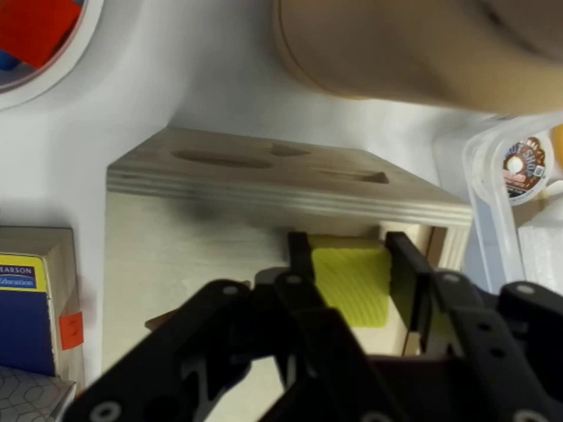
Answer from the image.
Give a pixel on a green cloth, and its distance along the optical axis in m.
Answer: no green cloth visible
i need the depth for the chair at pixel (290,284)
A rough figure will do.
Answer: chair not visible
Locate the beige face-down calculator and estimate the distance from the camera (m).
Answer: not in view
